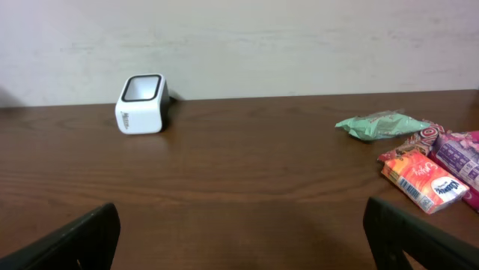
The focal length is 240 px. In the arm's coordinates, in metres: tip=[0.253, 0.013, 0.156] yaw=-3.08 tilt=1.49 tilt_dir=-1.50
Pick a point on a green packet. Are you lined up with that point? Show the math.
Green packet: at (385, 124)
Going straight down, the gripper lands: below the picture
Offset right in the picture ≈ 0.236 m
Offset up in the picture ≈ 0.295 m
Picture right, in the arm's axes = (cos(yaw), sin(yaw)) = (cos(-3.08), sin(-3.08)) = (-0.998, -0.062)
Picture up, in the arm's axes = (-sin(yaw), cos(yaw)) = (0.062, -0.998)
Move = offset right × picture right + offset up × picture up = 0.236 × (-0.998, -0.062) + 0.295 × (0.062, -0.998) = (-0.217, -0.309) m
Target = tip + move = (0.253, 0.013) + (-0.217, -0.309) = (0.036, -0.296) m
Distance to move = √((-0.217)² + (-0.309)²) = 0.378 m
Lined up (within 0.02 m)? 0.378 ≥ 0.02, so no
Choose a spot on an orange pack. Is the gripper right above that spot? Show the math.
Orange pack: at (429, 184)
Going straight down, the gripper lands: below the picture
Offset right in the picture ≈ 0.222 m
Offset up in the picture ≈ 0.161 m
Picture right, in the arm's axes = (cos(yaw), sin(yaw)) = (cos(-3.08), sin(-3.08)) = (-0.998, -0.062)
Picture up, in the arm's axes = (-sin(yaw), cos(yaw)) = (0.062, -0.998)
Move = offset right × picture right + offset up × picture up = 0.222 × (-0.998, -0.062) + 0.161 × (0.062, -0.998) = (-0.212, -0.174) m
Target = tip + move = (0.253, 0.013) + (-0.212, -0.174) = (0.041, -0.161) m
Distance to move = √((-0.212)² + (-0.174)²) = 0.274 m
Lined up (within 0.02 m)? 0.274 ≥ 0.02, so no
